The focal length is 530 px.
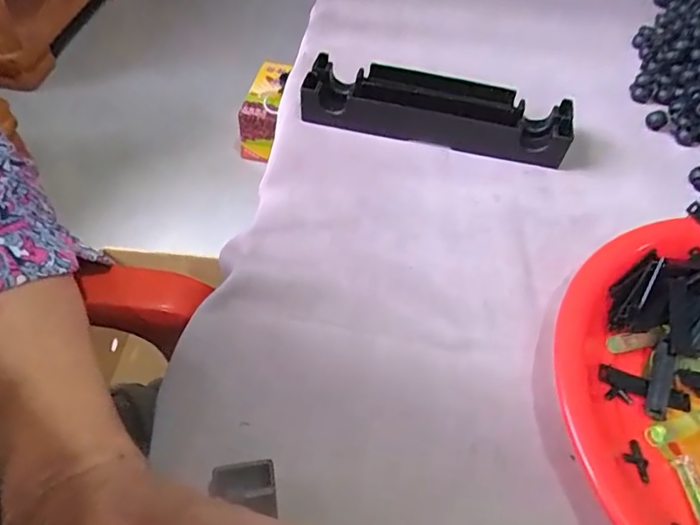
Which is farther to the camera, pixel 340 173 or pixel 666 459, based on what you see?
pixel 340 173

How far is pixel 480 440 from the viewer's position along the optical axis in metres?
0.26

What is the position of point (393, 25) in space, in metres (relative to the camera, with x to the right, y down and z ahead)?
(0.042, -0.233, 0.522)

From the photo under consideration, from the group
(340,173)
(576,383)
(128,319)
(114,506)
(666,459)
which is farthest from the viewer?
(340,173)

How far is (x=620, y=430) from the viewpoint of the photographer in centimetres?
26.5

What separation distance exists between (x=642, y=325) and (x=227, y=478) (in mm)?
229

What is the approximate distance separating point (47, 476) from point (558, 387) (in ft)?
0.79

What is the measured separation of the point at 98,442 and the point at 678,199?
1.300 ft

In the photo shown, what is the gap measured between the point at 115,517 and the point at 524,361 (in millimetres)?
205

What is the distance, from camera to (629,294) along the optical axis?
11.65 inches

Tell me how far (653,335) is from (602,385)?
0.04 m

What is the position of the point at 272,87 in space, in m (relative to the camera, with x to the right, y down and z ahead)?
(-0.169, -0.383, 1.159)

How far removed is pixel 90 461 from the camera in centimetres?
21.8

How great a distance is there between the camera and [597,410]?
0.27m

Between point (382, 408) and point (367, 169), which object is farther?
point (367, 169)

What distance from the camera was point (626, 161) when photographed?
1.359ft

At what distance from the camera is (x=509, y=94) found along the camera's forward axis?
1.312 feet

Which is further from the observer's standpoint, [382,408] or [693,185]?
[693,185]

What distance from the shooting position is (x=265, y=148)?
112.9cm

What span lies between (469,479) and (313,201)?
0.19 meters

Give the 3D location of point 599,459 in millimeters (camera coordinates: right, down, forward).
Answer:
(121, 95, 256)

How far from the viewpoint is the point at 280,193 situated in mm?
356

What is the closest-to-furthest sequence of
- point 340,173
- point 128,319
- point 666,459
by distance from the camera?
point 666,459, point 128,319, point 340,173
